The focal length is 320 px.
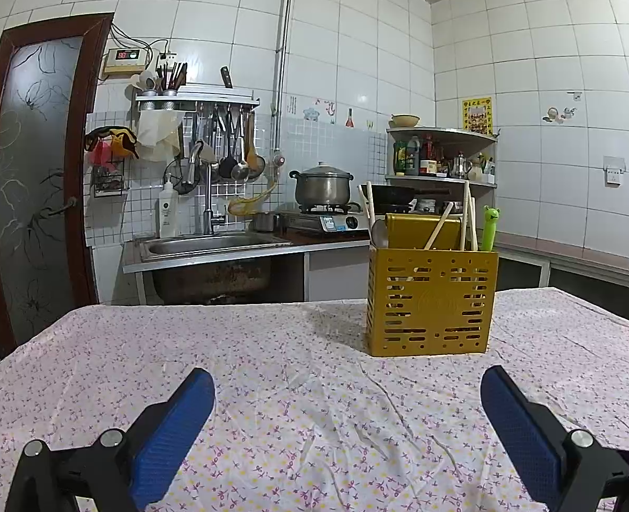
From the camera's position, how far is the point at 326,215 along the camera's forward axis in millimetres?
1282

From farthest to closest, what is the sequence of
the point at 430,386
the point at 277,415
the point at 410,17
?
1. the point at 410,17
2. the point at 430,386
3. the point at 277,415

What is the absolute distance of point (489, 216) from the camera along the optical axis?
352 mm

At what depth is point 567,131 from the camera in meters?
1.404

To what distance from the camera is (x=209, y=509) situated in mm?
152

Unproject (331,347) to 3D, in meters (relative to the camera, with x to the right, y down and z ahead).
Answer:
(0.020, 0.113, 0.389)

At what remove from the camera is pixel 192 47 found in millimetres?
1276

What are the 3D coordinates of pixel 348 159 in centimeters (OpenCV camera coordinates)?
(19.7, -58.3, 188.9)

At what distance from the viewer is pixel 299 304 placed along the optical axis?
1.761 ft

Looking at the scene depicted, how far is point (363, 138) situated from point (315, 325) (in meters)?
1.716

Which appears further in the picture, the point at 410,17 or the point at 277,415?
the point at 410,17

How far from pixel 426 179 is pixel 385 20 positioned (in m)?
1.247

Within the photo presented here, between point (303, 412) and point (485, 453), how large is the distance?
0.523 ft

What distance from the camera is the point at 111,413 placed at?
233mm

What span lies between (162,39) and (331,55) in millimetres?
985

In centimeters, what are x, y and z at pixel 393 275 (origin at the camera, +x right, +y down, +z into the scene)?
(8.7, 2.1, 35.1)

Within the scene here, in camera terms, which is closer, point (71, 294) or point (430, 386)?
point (430, 386)

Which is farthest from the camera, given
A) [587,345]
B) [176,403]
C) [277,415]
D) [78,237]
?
[78,237]

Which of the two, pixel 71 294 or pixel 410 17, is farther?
pixel 410 17

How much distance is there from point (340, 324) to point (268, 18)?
5.766ft

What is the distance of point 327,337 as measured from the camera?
41.6 centimetres

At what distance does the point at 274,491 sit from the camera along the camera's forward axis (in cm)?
17.3

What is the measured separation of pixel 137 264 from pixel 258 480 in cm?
80.8
